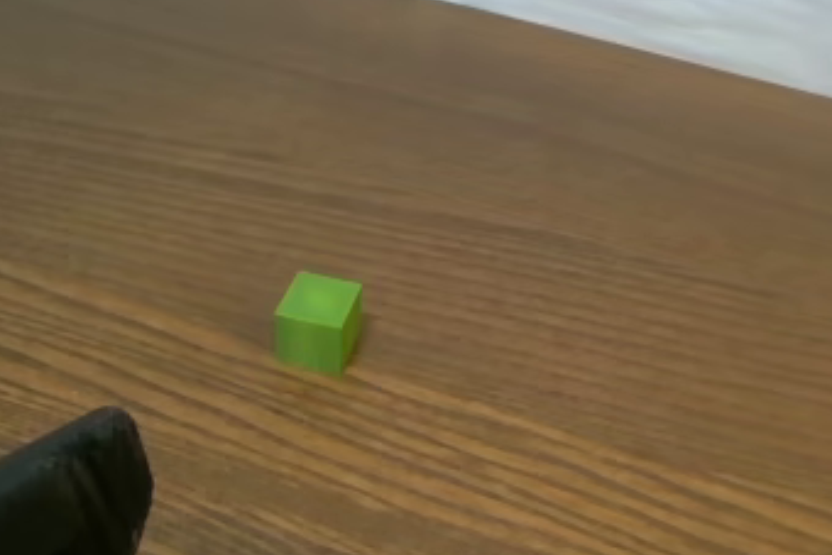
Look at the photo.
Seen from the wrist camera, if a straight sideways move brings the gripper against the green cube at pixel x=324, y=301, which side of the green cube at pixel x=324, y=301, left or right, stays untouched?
left
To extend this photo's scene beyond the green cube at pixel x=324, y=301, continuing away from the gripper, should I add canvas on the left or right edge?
left
